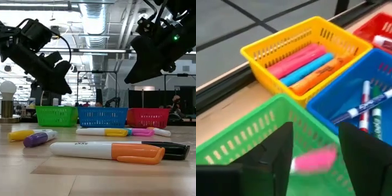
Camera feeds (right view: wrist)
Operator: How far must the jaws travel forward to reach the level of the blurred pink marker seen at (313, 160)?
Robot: 3.5 cm more.
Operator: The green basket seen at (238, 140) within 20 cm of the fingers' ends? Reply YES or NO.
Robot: YES.
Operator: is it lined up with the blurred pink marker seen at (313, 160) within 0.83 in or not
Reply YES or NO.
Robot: NO.
